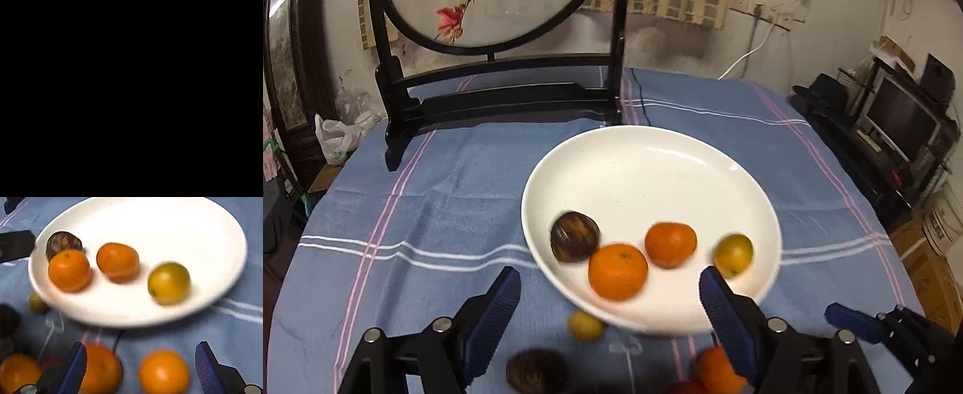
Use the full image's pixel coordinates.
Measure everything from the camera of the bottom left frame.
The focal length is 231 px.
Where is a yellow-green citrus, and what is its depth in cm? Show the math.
Pixel: (168, 282)
Edge pixels: (147, 283), (190, 283)
Size in pixels = 190 - 147 = 43 px
Real size ≈ 3.8 cm
Depth = focal length · real size / size in pixels = 231 · 3.8 / 43 = 20.4 cm
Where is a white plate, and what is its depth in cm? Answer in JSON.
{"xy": [178, 213], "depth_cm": 31.8}
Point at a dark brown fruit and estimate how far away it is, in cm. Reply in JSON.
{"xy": [62, 244], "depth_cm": 26.4}
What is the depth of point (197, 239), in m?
0.283
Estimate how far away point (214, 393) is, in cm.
8.4
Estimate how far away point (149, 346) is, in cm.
19.8
